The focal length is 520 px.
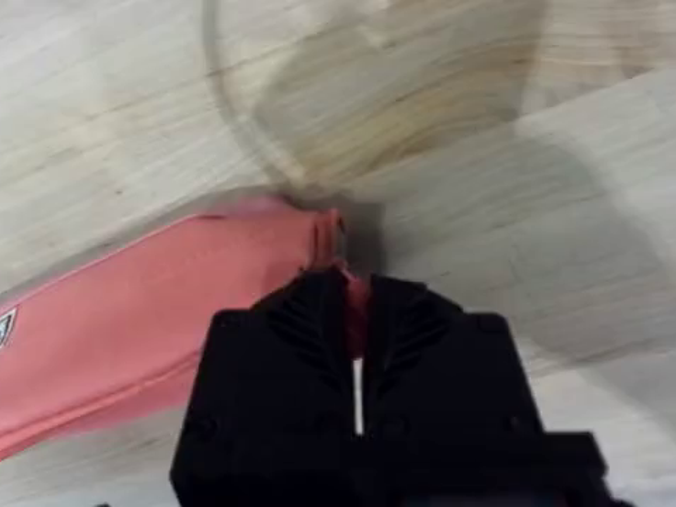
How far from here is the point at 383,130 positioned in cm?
22.3

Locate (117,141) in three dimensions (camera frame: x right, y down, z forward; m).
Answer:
(-0.101, -0.052, 0.240)

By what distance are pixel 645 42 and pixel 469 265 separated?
117mm

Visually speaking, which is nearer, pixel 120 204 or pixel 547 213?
pixel 547 213

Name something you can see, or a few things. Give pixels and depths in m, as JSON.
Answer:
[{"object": "bag", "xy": [140, 351], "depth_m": 0.220}]

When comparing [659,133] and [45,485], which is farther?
[45,485]

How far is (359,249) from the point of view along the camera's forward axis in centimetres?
25.0

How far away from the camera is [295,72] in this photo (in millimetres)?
217

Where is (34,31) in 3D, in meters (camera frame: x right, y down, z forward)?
(-0.129, -0.095, 0.223)

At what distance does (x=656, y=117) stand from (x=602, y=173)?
30 millimetres

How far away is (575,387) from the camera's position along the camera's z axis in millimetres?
270

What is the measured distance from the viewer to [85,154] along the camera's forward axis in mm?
245

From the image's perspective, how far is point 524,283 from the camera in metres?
0.247

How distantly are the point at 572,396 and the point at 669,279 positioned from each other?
80mm

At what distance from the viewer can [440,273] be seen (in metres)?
0.250

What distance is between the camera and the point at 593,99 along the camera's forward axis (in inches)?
8.15

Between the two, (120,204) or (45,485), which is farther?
(45,485)

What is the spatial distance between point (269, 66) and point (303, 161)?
0.042m
